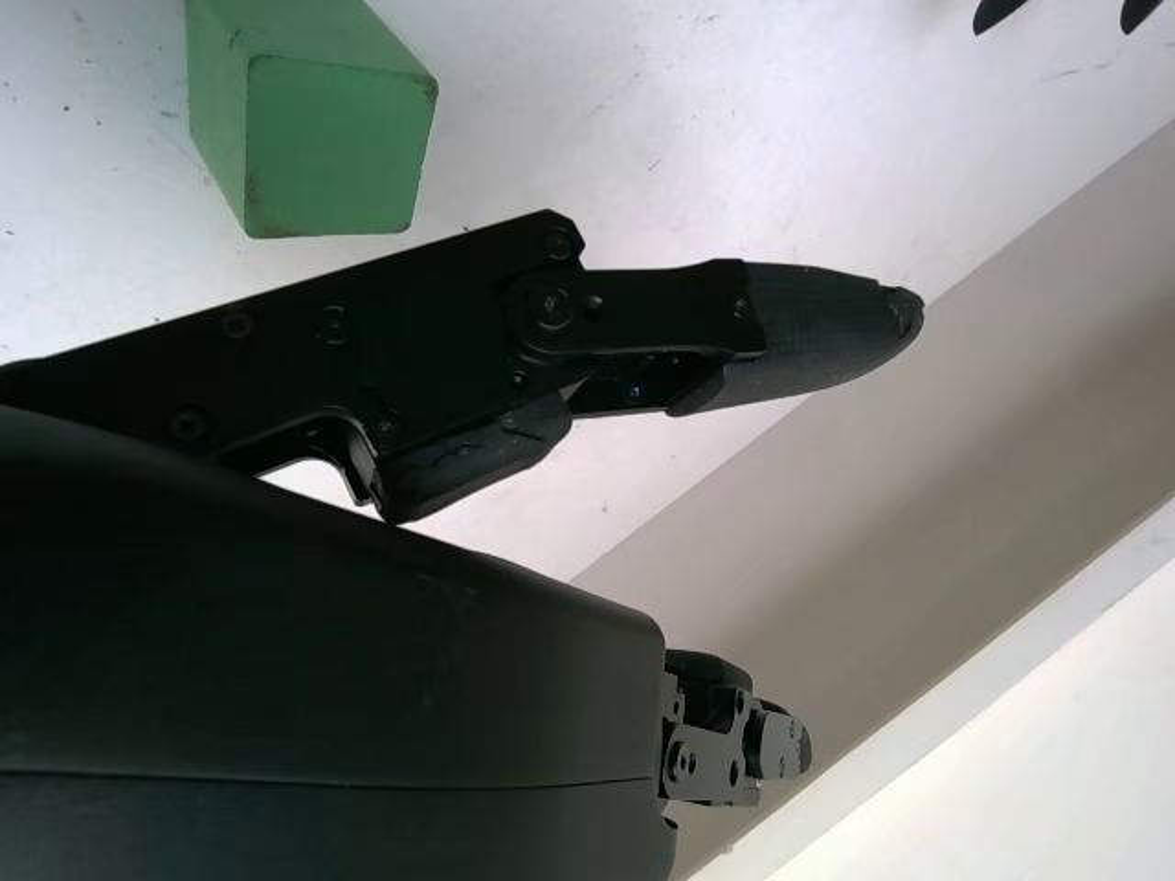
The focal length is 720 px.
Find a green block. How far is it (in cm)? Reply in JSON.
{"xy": [313, 101], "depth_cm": 17.2}
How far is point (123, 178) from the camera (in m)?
0.208
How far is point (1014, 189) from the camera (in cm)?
60.0
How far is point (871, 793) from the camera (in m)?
0.603
